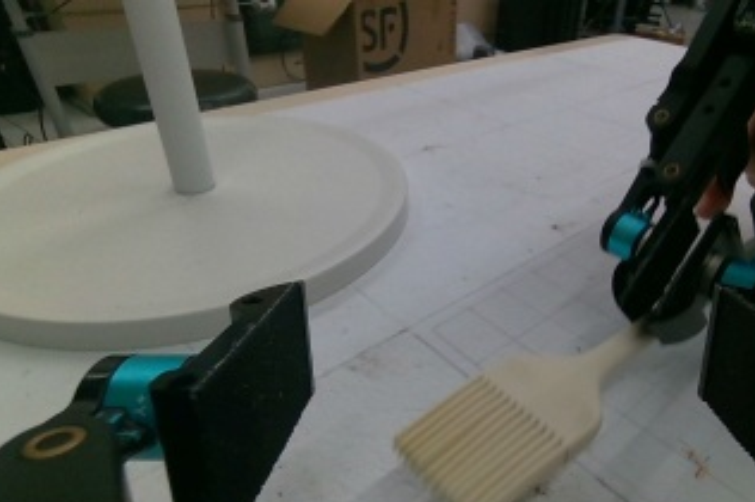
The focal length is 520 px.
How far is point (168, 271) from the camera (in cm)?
20.2
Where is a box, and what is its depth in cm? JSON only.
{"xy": [369, 39], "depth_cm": 174.1}
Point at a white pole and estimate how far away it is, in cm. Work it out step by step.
Position in the image: (166, 32)
Opposite edges: (152, 99), (191, 89)
Span in the image = sqrt((191 - 152)^2 + (99 - 89)^2) = 40 px
True span: about 1.7 cm
Distance from the camera = focal length * true span / span in the image = 520 * 1.7 / 40 = 22.1 cm
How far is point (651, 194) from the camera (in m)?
0.177
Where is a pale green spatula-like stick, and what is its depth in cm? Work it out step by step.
Position in the image: (502, 433)
Opposite edges: (500, 365), (574, 456)
Span in the image = sqrt((574 - 500)^2 + (456 - 365)^2) = 117 px
True span: about 2.8 cm
Distance from the camera = focal length * true span / span in the image = 520 * 2.8 / 117 = 12.4 cm
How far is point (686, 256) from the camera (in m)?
0.169
